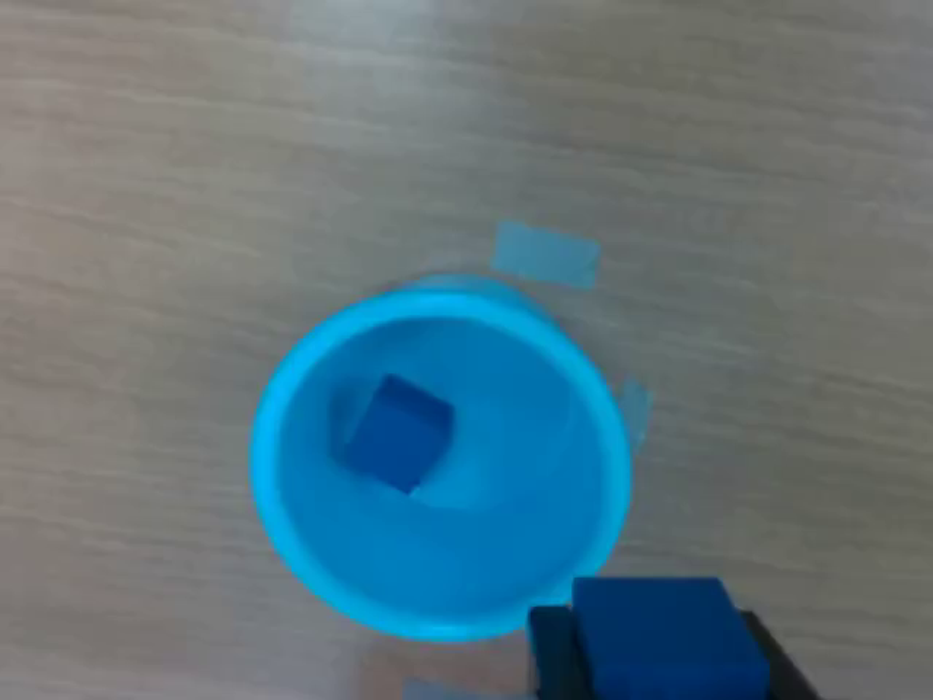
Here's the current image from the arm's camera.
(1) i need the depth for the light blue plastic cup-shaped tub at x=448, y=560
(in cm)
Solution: 27.7 cm
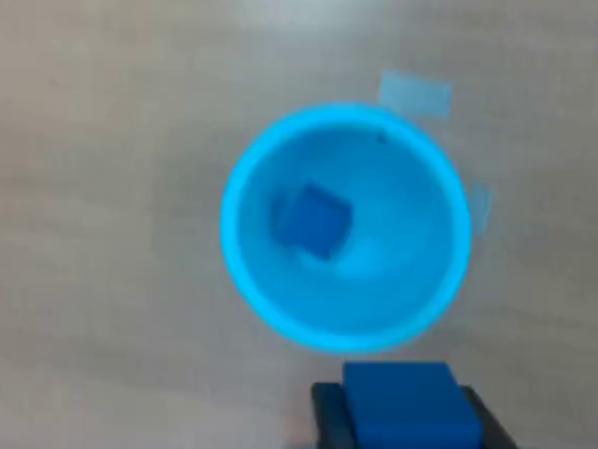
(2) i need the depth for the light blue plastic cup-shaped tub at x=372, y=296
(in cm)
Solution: 30.0 cm
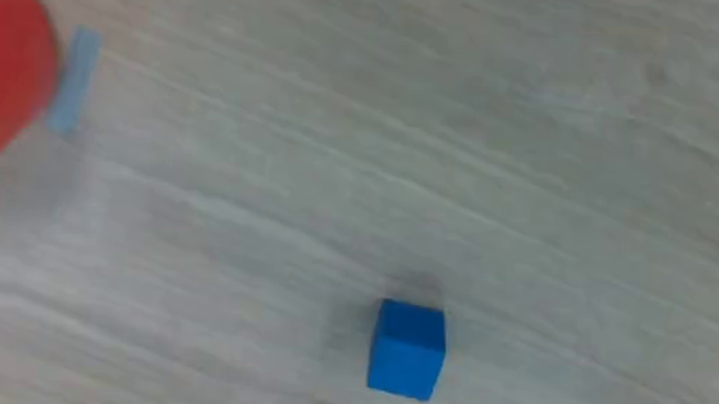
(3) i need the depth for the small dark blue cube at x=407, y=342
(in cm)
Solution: 32.3 cm
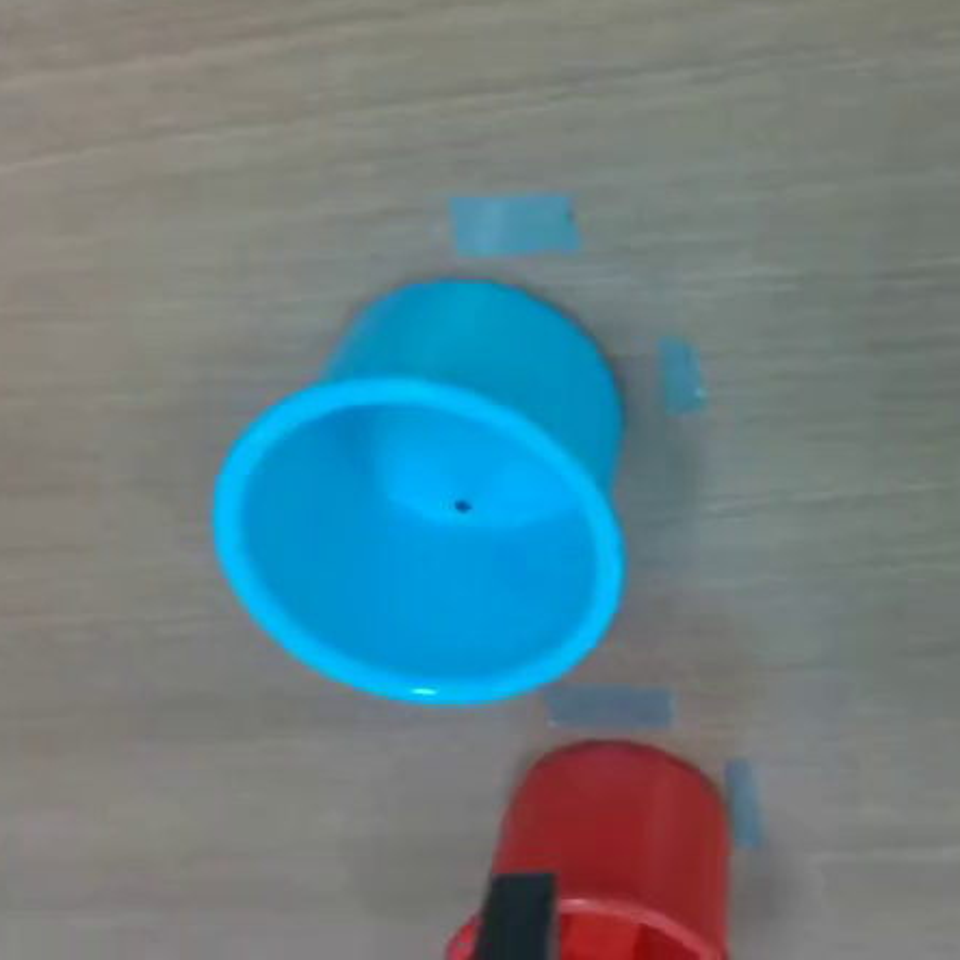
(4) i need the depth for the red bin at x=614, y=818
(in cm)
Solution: 42.4 cm
